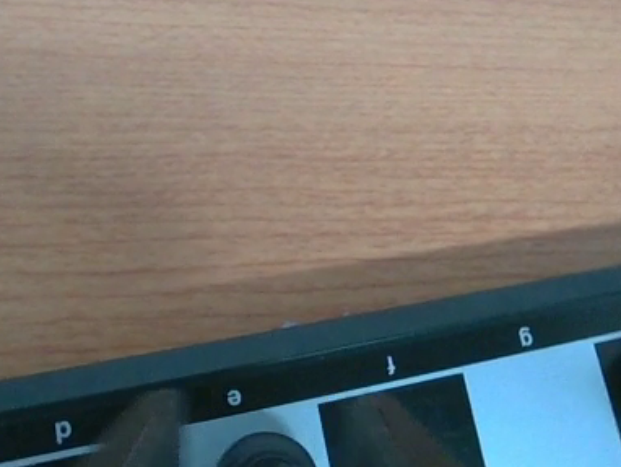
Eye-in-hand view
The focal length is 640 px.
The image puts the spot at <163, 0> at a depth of 15.3 cm.
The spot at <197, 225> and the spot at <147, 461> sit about 6.9 cm from each other.
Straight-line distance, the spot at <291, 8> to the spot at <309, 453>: 10.6 cm.
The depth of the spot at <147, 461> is 8.3 cm.
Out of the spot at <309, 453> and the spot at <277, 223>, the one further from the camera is the spot at <277, 223>.
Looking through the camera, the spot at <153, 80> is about 14.8 cm away.
